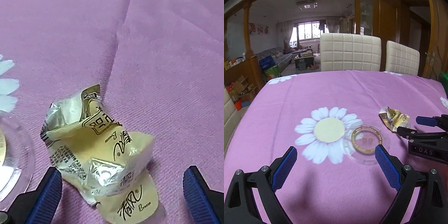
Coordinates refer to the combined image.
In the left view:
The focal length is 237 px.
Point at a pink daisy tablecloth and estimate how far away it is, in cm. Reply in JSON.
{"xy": [199, 53], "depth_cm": 22.2}
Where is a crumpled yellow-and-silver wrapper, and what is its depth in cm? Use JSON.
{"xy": [100, 145], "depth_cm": 12.5}
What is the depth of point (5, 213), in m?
0.075
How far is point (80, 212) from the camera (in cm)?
12.5
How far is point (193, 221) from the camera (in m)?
0.125
